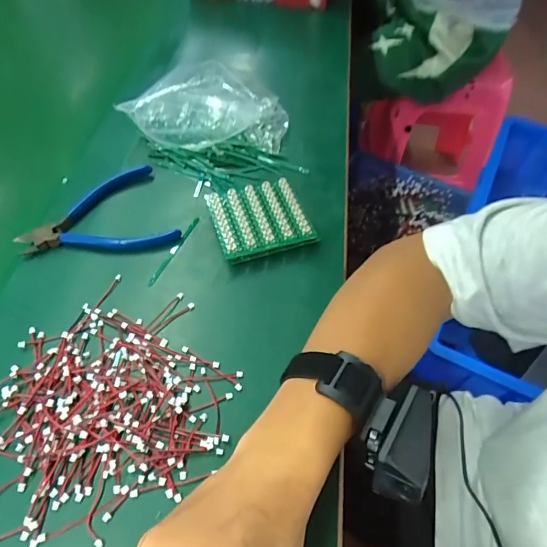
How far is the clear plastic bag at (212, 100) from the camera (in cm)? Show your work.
Edge pixels: (114, 108), (287, 114)
Real size ≈ 19.8 cm
Size in the image = √((287 − 114)² + (114 − 108)²) = 173 px
Focal length ≈ 400 px
Distance from the camera = focal length × real size ÷ size in the image = 400 × 19.8 ÷ 173 = 45.8 cm
